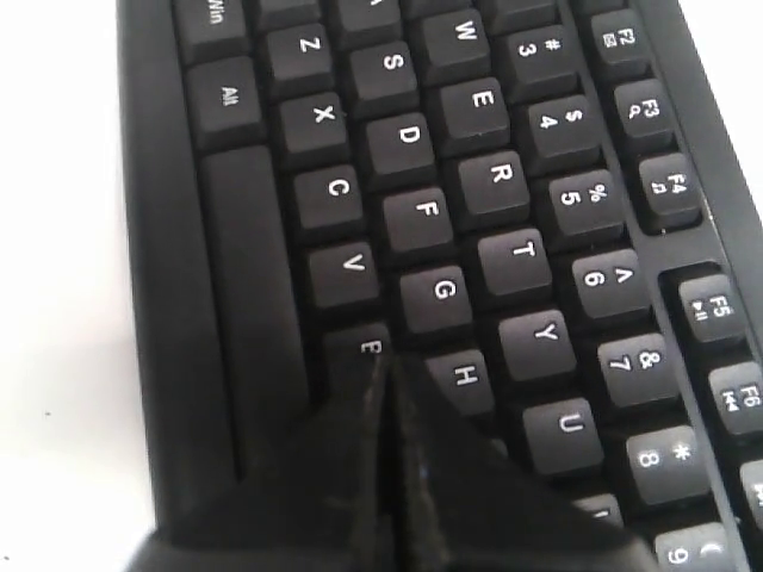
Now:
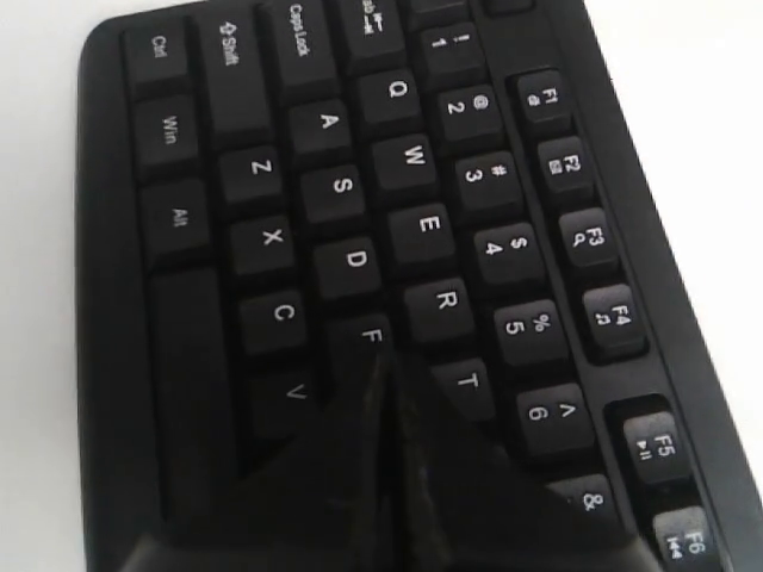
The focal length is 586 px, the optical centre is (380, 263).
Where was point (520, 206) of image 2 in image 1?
[572, 85]
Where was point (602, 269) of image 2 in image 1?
[656, 144]
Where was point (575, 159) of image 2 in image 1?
[627, 38]
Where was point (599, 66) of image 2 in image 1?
out of view
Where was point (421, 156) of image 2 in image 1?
[472, 36]
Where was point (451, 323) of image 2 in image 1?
[505, 196]
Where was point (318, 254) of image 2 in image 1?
[371, 131]
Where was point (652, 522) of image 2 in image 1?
[709, 379]
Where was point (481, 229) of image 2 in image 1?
[533, 106]
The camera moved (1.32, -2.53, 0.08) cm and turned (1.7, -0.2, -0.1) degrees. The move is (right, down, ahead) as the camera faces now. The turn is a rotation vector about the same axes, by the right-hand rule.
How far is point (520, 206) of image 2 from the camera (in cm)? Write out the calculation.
In image 1: (572, 85)
Lens distortion: small
Without the rotation = (572, 85) rotated by (-1.7, 0.2, 0.1) degrees = (573, 104)
Parallax in y = 104 - 206 = -102 px
Pixels from centre = 104 - 263 = -159 px
Depth = (focal length * move down - pixels from centre * move ahead) / parallax = (586 * (-2.53) - (-159) * 0.08) / (-102) = (-1482.58 - (-12.72)) / (-102) = -1469.86 / (-102) = 14.4 cm
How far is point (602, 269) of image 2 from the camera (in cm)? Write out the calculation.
In image 1: (656, 144)
Lens distortion: small
Without the rotation = (656, 144) rotated by (-1.7, 0.2, 0.1) degrees = (657, 162)
Parallax in y = 162 - 269 = -107 px
Pixels from centre = 162 - 263 = -101 px
Depth = (focal length * move down - pixels from centre * move ahead) / parallax = (586 * (-2.53) - (-101) * 0.08) / (-107) = (-1482.58 - (-8.08)) / (-107) = -1474.5 / (-107) = 13.8 cm
